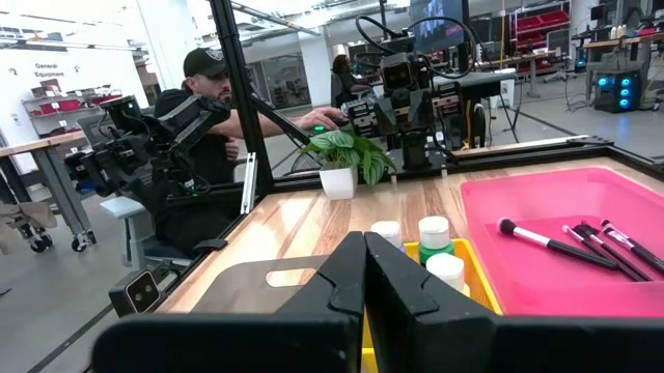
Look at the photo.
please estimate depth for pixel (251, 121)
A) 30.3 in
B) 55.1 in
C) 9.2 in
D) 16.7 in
A) 30.3 in
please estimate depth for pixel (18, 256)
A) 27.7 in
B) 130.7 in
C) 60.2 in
B) 130.7 in
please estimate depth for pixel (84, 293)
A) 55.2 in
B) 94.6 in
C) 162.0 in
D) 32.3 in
B) 94.6 in
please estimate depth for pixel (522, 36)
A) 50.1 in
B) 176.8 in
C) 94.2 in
B) 176.8 in
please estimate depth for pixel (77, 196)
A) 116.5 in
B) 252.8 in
A) 116.5 in
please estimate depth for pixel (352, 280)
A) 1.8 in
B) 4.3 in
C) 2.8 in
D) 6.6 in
C) 2.8 in
